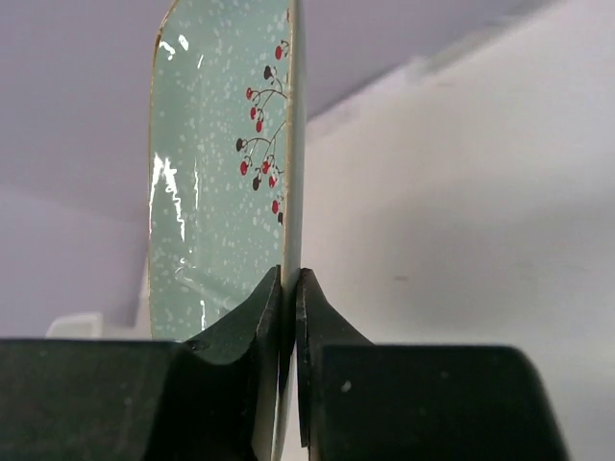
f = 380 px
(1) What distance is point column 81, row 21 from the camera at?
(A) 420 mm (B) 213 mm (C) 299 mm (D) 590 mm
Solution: A
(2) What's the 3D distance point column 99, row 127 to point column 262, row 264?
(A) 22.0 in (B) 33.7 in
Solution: A
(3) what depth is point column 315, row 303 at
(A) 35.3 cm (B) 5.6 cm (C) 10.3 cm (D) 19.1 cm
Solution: C
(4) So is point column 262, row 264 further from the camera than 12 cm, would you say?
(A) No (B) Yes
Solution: B
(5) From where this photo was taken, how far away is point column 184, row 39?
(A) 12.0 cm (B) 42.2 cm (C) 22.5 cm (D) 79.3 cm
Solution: C
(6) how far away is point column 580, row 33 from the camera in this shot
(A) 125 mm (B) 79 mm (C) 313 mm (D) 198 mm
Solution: C
